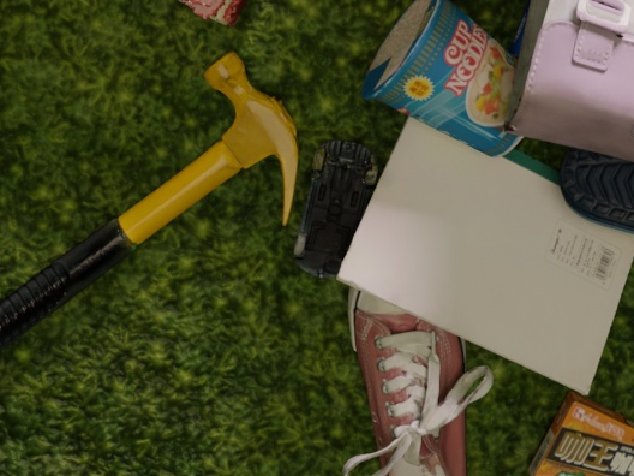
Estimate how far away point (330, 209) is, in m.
0.82
